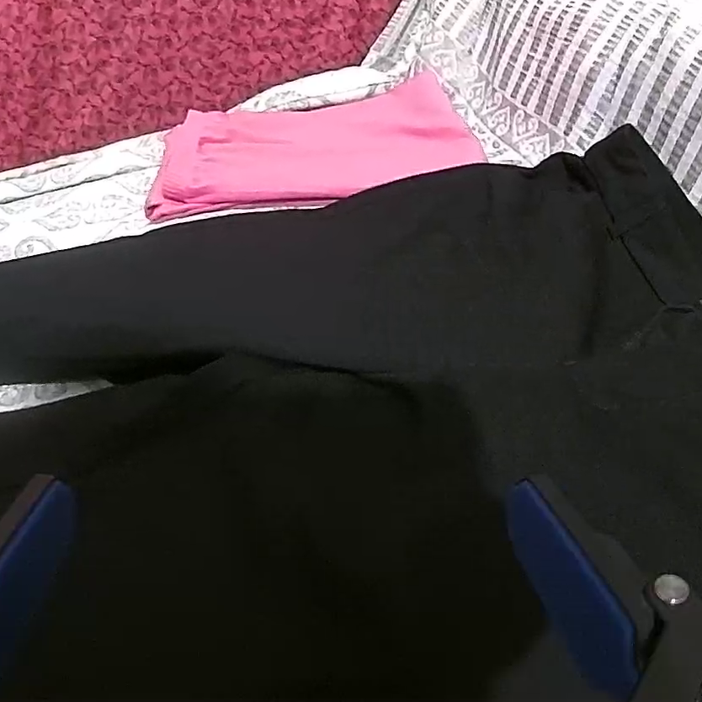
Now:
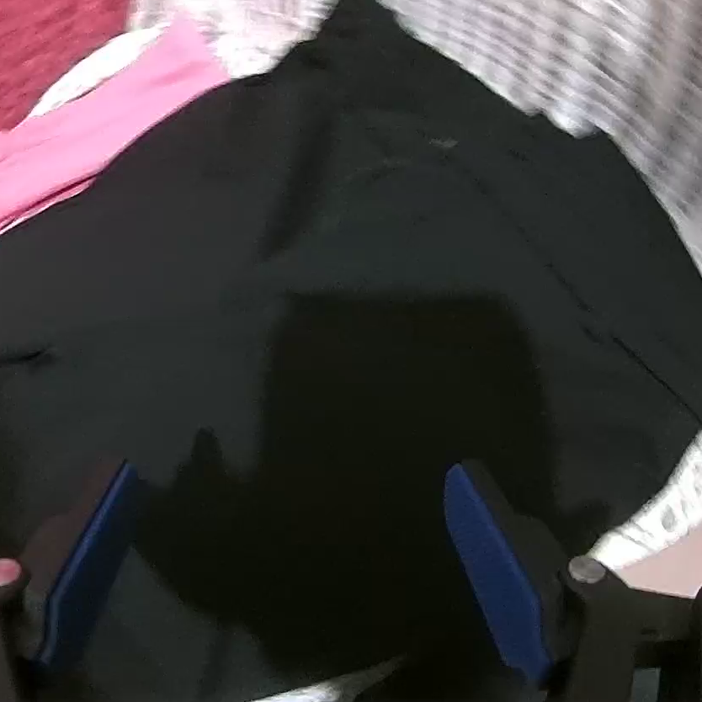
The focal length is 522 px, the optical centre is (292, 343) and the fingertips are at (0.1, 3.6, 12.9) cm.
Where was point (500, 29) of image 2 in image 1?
out of view
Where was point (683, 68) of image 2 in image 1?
out of view
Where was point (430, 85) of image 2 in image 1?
[693, 246]
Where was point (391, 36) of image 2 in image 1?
[668, 191]
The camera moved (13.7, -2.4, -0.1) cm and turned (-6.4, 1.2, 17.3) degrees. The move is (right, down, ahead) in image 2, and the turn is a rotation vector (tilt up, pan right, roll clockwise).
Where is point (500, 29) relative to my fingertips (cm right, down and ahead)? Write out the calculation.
Same point in image 1: out of view, so can't triangulate
Depth by eye ≈ 21.0 cm
Right of the camera ≈ 10.4 cm
Down from the camera ≈ -15.7 cm
From the fingertips = (right, down, depth) - fingertips = (10.4, -15.7, 21.0) - (0.1, 3.6, 12.9) = (10.3, -19.3, 8.1) cm
Would closing now pinch that exact spot? no
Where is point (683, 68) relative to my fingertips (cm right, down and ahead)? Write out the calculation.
Same point in image 1: out of view, so can't triangulate
Depth by eye ≈ 13.7 cm
Right of the camera ≈ 15.2 cm
Down from the camera ≈ -10.7 cm
From the fingertips = (right, down, depth) - fingertips = (15.2, -10.7, 13.7) - (0.1, 3.6, 12.9) = (15.1, -14.3, 0.8) cm
Would closing now pinch that exact spot? no
